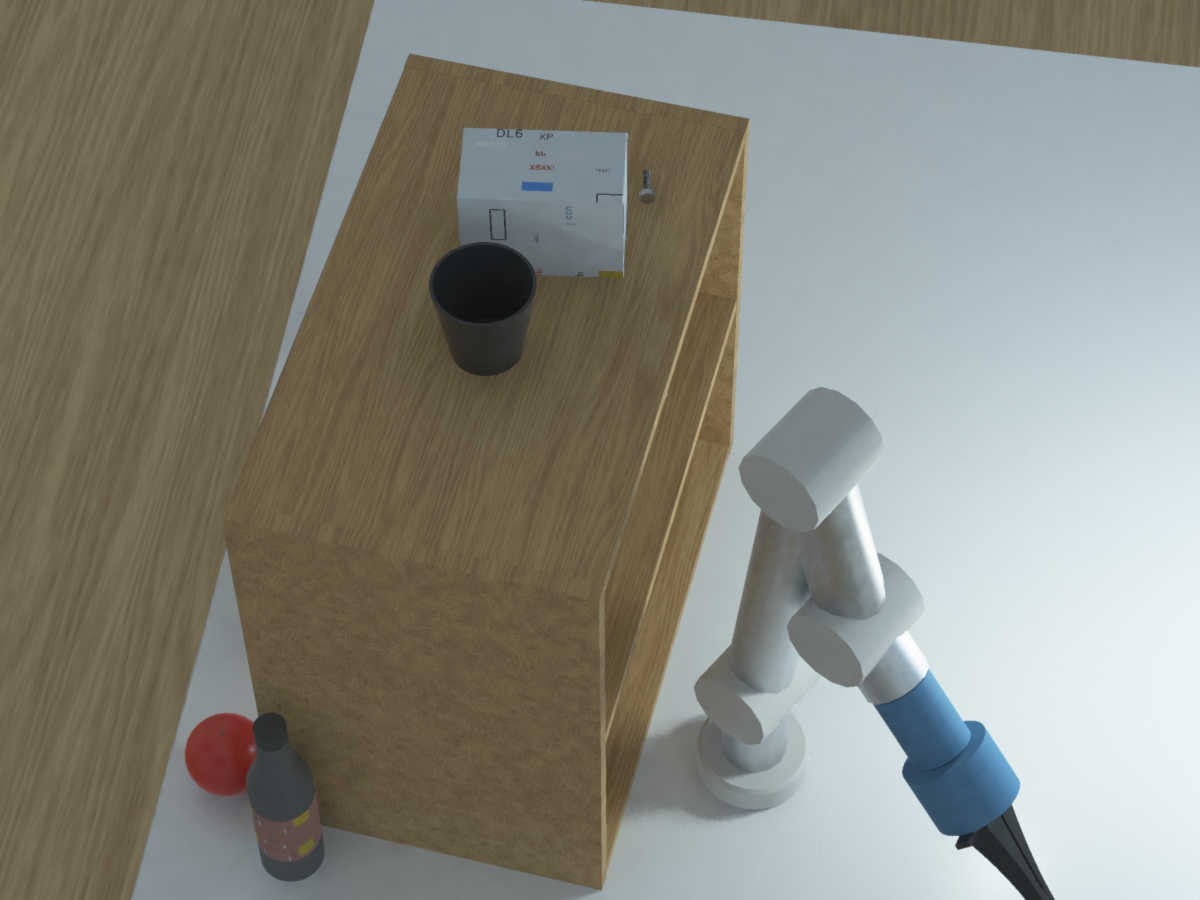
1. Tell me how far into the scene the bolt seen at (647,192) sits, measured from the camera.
8.8 feet
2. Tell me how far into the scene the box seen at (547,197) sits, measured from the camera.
8.4 feet
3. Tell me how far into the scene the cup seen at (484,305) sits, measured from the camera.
8.5 feet
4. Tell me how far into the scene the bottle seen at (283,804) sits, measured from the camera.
9.0 feet
